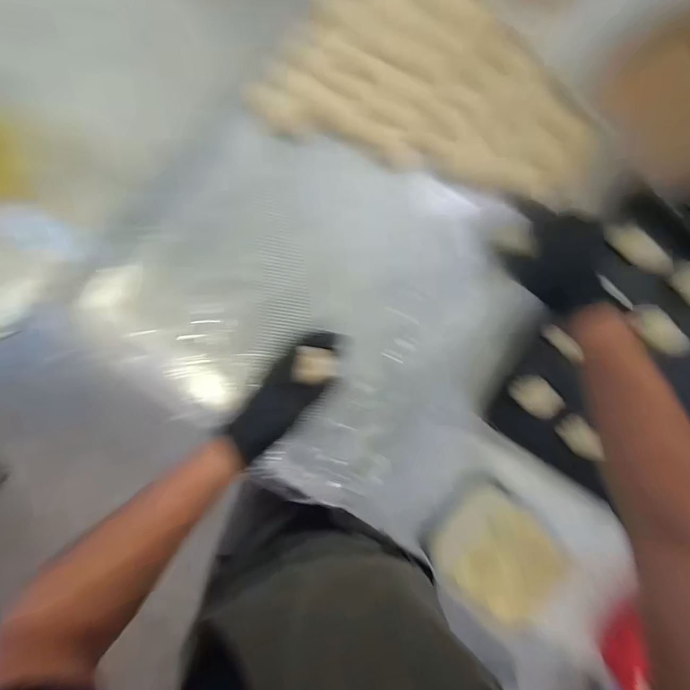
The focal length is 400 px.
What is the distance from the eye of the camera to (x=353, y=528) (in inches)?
20.82

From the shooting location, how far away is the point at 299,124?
1.551ft

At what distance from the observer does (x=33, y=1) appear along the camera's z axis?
1.604 feet

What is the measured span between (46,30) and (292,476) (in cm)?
64.2

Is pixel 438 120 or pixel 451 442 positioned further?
pixel 451 442

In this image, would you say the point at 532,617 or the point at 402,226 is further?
the point at 532,617

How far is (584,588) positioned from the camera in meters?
0.51

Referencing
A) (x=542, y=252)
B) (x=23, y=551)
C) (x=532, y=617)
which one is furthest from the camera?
(x=23, y=551)

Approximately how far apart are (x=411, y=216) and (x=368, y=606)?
0.41 metres

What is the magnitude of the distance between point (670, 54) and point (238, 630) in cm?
68.6

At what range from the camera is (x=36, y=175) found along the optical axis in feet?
1.70

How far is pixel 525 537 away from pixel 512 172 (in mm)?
490

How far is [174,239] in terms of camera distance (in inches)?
19.01

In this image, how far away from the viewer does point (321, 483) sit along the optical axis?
48.4cm

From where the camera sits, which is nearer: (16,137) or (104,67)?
(16,137)

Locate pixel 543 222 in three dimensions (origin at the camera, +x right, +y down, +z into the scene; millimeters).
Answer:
(230, -142, 460)

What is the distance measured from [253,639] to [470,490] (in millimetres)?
413

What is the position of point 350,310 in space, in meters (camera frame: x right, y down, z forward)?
(0.007, -0.044, 0.497)

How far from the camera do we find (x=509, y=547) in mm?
569

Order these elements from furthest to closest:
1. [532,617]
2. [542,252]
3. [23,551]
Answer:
[23,551] → [532,617] → [542,252]

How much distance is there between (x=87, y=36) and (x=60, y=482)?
1558mm

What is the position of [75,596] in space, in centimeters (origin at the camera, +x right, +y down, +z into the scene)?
(-20.7, 19.3, 30.4)

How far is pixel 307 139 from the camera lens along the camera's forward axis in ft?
1.57
